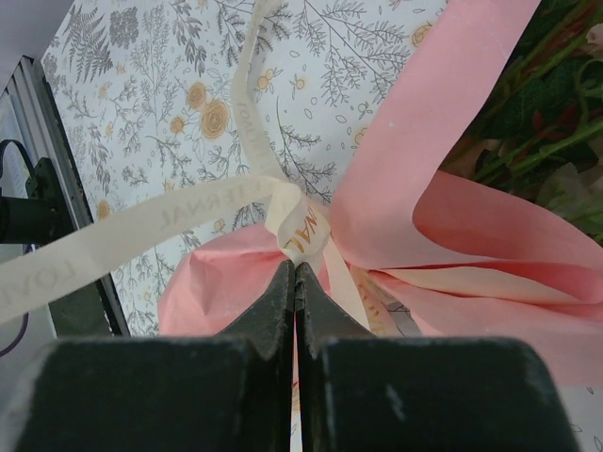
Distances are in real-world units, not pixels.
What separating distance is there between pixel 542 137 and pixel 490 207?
68mm

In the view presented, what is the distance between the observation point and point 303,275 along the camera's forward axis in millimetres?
126

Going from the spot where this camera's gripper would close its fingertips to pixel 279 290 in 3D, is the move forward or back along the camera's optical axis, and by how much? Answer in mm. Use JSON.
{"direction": "back", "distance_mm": 40}

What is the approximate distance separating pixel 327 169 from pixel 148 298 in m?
0.256

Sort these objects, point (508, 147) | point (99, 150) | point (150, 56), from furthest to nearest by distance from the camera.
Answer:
point (99, 150) > point (150, 56) > point (508, 147)

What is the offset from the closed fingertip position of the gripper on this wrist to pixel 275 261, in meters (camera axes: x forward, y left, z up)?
(0.110, 0.015, -0.006)

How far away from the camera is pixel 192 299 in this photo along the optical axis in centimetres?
26.8

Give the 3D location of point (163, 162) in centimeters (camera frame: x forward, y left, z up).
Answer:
(40.8, 15.1, 7.2)

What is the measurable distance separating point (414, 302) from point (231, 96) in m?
0.271

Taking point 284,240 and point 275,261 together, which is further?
point 275,261

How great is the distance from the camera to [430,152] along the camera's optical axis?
0.429ft

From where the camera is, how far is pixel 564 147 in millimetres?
186

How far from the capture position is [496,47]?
13.3 cm

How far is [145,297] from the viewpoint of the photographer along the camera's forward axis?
16.27 inches

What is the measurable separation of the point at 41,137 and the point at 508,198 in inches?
25.50

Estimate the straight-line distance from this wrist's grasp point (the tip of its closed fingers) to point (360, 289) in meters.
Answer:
0.083

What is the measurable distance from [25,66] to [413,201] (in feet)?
2.409

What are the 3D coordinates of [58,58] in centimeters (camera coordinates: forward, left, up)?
(55.1, 36.4, 25.4)

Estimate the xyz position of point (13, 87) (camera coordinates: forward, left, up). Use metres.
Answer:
(0.626, 0.491, 0.240)

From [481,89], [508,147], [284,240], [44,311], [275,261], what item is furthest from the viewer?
[44,311]

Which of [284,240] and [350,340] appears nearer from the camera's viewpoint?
[350,340]

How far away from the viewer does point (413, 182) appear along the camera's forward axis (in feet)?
0.442

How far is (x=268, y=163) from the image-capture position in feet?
1.072

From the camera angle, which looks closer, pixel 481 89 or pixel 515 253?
pixel 481 89

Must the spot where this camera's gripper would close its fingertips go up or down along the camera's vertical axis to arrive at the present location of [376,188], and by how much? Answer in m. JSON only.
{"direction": "up", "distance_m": 0.034}

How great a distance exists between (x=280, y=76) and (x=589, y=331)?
0.941 feet

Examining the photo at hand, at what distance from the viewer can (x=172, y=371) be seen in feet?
0.104
